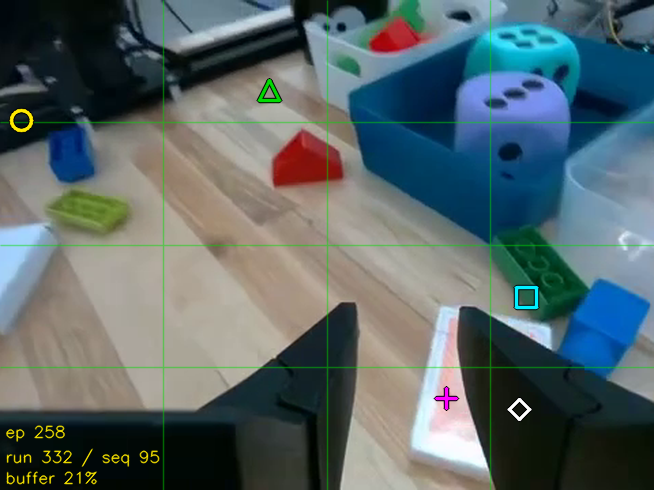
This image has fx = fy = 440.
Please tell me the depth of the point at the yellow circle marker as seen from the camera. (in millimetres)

In camera coordinates, the point at the yellow circle marker has a depth of 493 millimeters.

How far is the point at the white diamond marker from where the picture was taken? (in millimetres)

The distance from the camera to the point at the white diamond marker is 70 millimeters.

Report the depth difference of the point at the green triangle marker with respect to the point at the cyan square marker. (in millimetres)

Behind the point at the cyan square marker, at a greater camera distance, sits the point at the green triangle marker, by 275 millimeters.

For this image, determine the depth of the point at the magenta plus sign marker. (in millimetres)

The estimated depth of the point at the magenta plus sign marker from the camera is 229 millimeters.

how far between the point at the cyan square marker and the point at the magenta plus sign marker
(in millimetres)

A string stretched from the point at the cyan square marker to the point at the magenta plus sign marker would measure 97 millimeters.

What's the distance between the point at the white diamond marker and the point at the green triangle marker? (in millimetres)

The actual distance between the point at the white diamond marker and the point at the green triangle marker is close to 542 millimeters.

